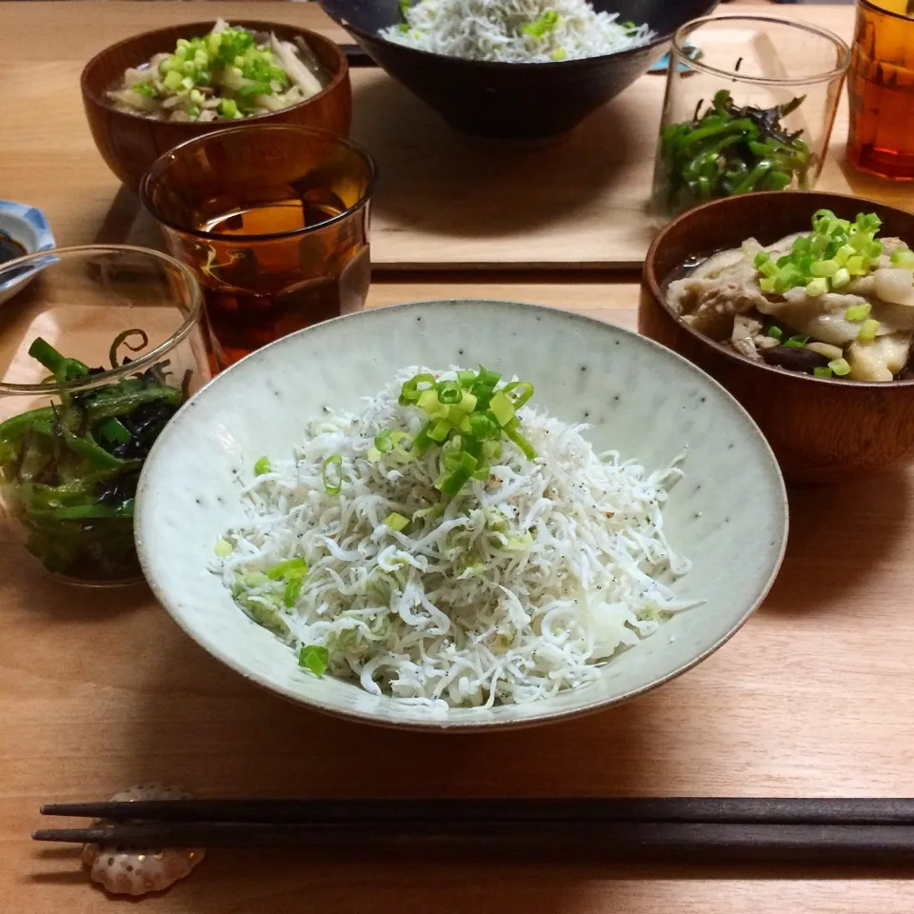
Say the depth of pixel (x=884, y=574). Tell me briefly.
The depth is 45.4 cm.

depth of the glass tumbler of tea located at (x=266, y=229)
Tell me briefly.
Depth: 53.9 cm.

What's the depth to the wooden bowl of pork soup located at (x=162, y=136)? Tell me briefly.
54.8 cm, roughly.

Out of the shell chopstick rest and pixel (x=383, y=343), which one is the farther away? Tell me briefly.
That would be pixel (x=383, y=343).

Between pixel (x=851, y=580) and the wooden bowl with vegetables located at (x=208, y=87), what's closest to the camera? Tell me briefly.
That would be pixel (x=851, y=580).

What's the z-distance of the clear glass bowl located at (x=745, y=109) from the camera? Tell me briefly.
58.7 cm, roughly.

Say the depth of pixel (x=111, y=618). Tell me briefly.
That's 44.3 cm.

Based on this photo, what's the distance between the clear glass bowl located at (x=745, y=109) and the wooden bowl with vegetables located at (x=208, y=87)? Tell me briefly.
They're about 23.5 cm apart.

